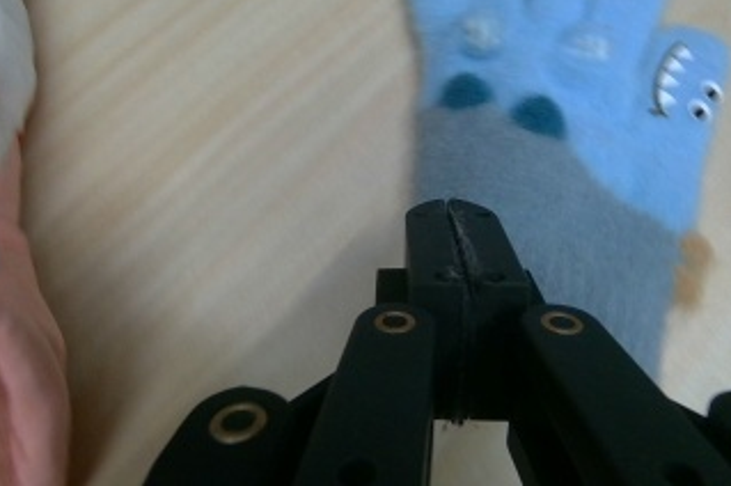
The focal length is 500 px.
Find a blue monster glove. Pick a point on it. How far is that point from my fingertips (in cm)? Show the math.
Where the fingertips would meet: at (448, 239), depth ≈ 11.2 cm
Blue monster glove: at (557, 118), depth ≈ 11.3 cm
Forward = object depth − fingertip depth = 11.3 − 11.2 = 0.1 cm
Right of the fingertips ≈ 2.5 cm
Down from the fingertips ≈ -2.8 cm
Straight-line distance = √(forward² + right² + down²) = √(0.1² + 2.5² + (-2.8)²) = 3.8 cm
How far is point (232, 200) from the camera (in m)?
0.13
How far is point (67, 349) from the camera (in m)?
0.12
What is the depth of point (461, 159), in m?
0.11
